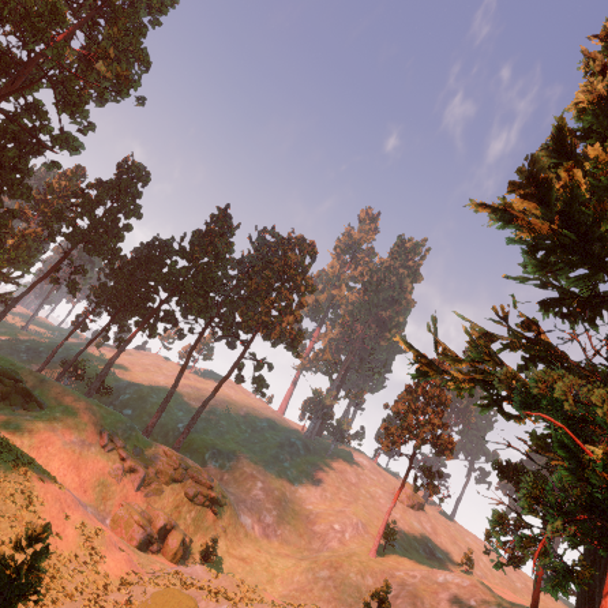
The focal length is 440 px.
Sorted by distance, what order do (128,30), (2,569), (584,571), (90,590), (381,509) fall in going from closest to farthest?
(2,569) < (584,571) < (90,590) < (128,30) < (381,509)

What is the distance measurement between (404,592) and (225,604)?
25.0 meters

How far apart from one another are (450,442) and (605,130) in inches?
1373

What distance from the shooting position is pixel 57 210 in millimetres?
50151

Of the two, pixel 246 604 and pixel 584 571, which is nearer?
pixel 584 571

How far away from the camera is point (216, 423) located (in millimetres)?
70596

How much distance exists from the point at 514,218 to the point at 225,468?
4721cm

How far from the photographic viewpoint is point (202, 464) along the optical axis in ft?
193

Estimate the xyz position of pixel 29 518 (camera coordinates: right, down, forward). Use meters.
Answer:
(-17.61, 13.62, 27.02)

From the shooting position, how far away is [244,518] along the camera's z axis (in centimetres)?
5110

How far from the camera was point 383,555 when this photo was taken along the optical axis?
53.1 m

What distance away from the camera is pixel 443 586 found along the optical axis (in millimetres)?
47782

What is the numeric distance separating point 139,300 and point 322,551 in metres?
37.2

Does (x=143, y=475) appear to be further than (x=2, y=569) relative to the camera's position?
Yes

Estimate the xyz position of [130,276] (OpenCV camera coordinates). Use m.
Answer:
(-23.26, -3.78, 55.50)

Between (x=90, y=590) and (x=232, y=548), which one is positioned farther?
(x=232, y=548)

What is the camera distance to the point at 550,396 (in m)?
21.2

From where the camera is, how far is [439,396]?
5513cm

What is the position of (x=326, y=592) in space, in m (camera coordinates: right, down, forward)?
(1.73, 26.82, 43.36)

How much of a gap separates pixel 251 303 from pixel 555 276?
37.4 m

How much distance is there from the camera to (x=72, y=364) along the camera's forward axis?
5923 cm

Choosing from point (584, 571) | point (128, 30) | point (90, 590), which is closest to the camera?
point (584, 571)

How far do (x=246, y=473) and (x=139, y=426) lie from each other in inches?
635
